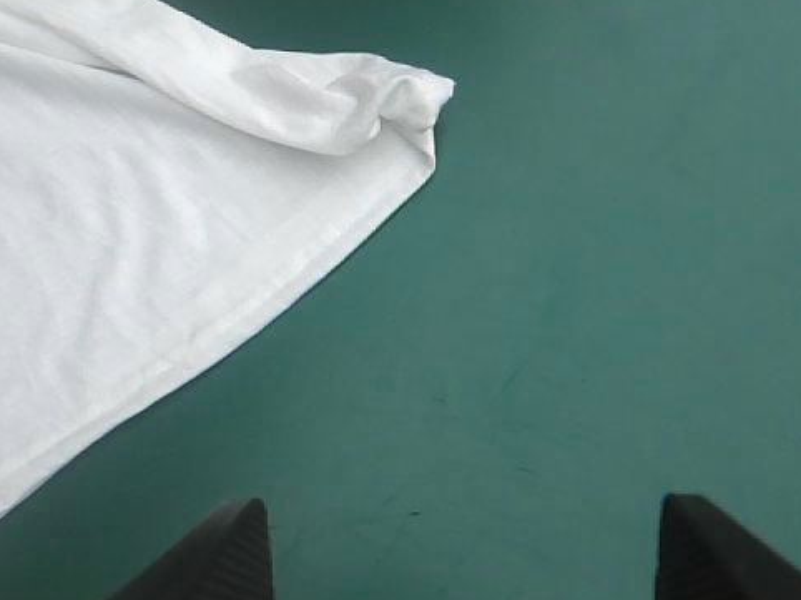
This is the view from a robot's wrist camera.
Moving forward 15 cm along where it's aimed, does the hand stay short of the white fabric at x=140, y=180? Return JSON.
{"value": true}
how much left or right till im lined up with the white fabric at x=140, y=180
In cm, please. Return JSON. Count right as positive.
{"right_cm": -15.8}
